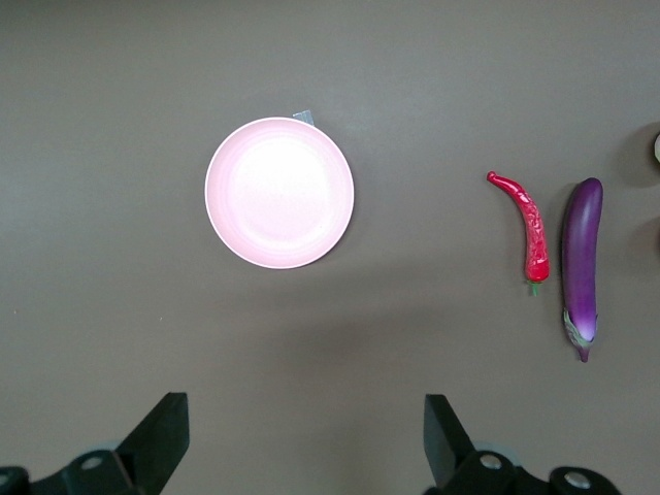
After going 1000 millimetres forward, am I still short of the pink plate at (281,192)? no
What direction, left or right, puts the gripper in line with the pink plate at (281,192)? That's left.
